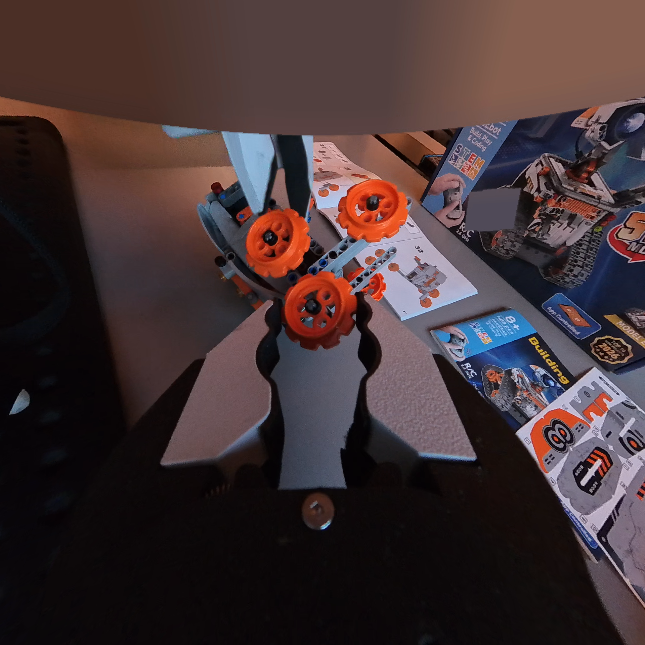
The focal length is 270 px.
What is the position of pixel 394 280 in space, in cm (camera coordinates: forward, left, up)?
(29.9, -8.0, 4.7)

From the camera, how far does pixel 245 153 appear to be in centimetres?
11.8

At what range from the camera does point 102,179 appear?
291 millimetres

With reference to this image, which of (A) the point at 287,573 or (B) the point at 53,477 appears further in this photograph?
(B) the point at 53,477

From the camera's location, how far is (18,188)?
0.229 meters

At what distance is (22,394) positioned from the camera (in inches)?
5.70

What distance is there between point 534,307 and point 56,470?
1.455 ft

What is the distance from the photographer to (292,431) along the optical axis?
0.184 m

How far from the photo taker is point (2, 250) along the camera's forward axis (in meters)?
0.192

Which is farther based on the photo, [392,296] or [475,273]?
[475,273]

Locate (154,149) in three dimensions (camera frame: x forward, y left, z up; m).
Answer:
(0.349, 0.216, 0.223)

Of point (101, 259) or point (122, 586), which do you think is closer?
point (122, 586)

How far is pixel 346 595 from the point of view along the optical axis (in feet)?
0.134

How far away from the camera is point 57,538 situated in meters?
0.117

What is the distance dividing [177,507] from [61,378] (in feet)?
0.513

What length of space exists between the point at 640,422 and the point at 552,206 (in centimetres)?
22.6

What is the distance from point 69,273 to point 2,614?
18.8 cm

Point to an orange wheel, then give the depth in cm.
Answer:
(318, 310), 12.7 cm
